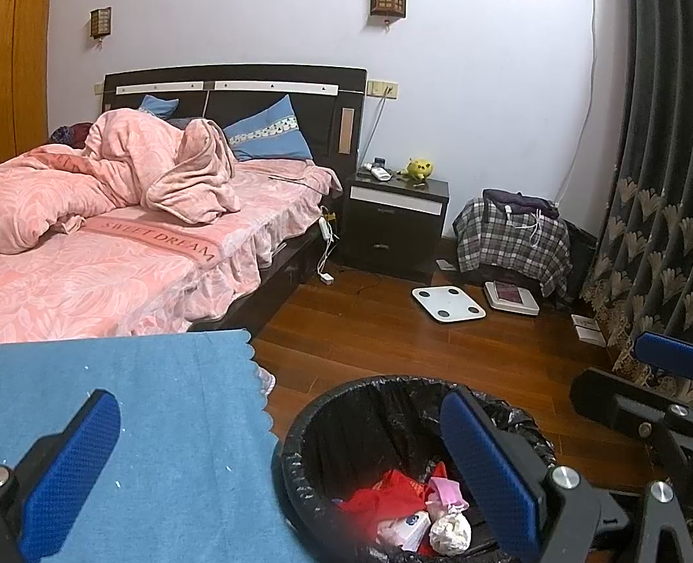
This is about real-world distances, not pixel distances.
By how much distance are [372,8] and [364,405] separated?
2126 mm

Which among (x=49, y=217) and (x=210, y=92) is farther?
(x=210, y=92)

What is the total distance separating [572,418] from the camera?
1.25 m

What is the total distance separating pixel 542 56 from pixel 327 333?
6.151 feet

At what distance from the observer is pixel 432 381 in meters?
0.58

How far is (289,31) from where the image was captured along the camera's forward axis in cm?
202.2

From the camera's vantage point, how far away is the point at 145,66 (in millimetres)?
2291

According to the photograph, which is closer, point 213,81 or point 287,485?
point 287,485

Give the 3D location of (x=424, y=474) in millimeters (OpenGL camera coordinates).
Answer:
(131, -299, -569)

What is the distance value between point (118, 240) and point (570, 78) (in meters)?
2.30

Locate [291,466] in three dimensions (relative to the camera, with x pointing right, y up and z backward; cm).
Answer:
(-5.2, -19.3, -38.3)

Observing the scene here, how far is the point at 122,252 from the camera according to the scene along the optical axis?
0.94m

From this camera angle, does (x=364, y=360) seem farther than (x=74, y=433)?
Yes

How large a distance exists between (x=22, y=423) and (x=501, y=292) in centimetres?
204.2

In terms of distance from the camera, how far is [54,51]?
236.0cm

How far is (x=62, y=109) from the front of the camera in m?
2.58

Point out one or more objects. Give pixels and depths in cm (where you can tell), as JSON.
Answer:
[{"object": "crumpled white paper ball", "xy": [450, 533], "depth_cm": 41.4}, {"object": "dark nightstand", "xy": [396, 217], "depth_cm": 194.3}, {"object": "black-lined trash bin", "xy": [312, 452]}, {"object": "blue cloth-covered table", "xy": [149, 445], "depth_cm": 39.6}, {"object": "pink quilt", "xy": [36, 195], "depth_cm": 86.0}]

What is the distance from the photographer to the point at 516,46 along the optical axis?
178.2 cm
